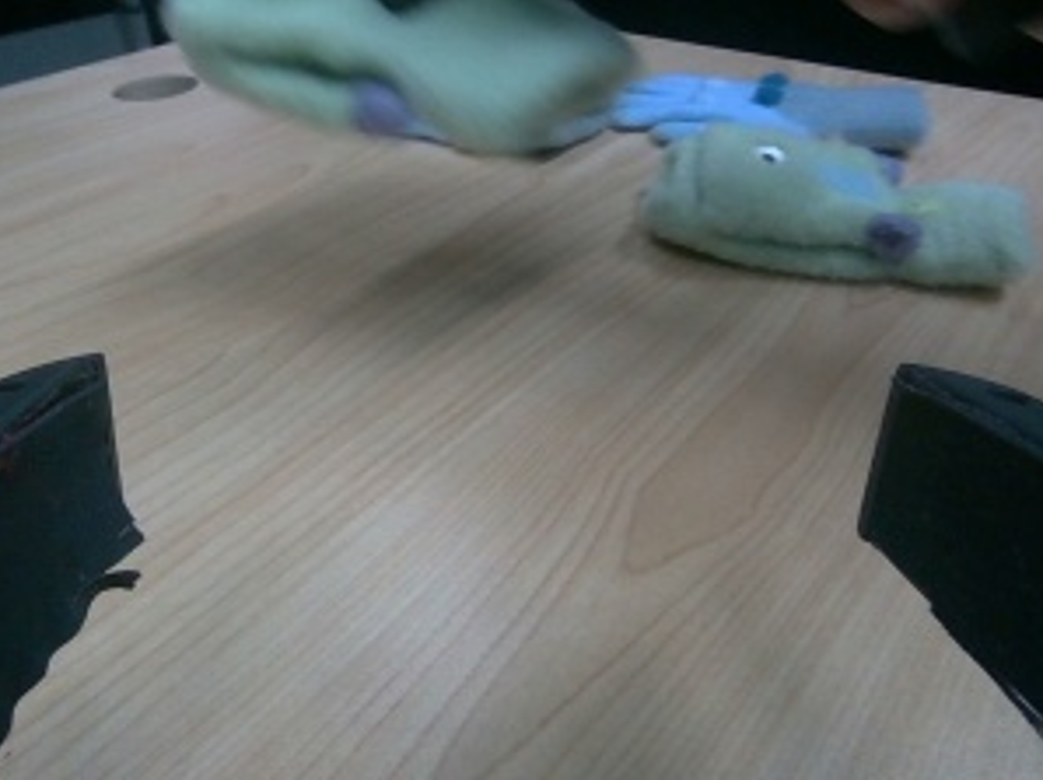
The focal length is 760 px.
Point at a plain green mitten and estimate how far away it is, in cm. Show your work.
Position in the image: (498, 68)
Opposite edges: (166, 0), (625, 80)
Span in the image = sqrt((625 - 166)^2 + (80 - 0)^2) = 466 px
True span ≈ 12.1 cm
Distance from the camera = focal length * true span / span in the image = 760 * 12.1 / 466 = 19.7 cm
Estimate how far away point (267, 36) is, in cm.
19.1
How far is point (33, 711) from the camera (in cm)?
13.7
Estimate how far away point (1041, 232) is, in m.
0.263
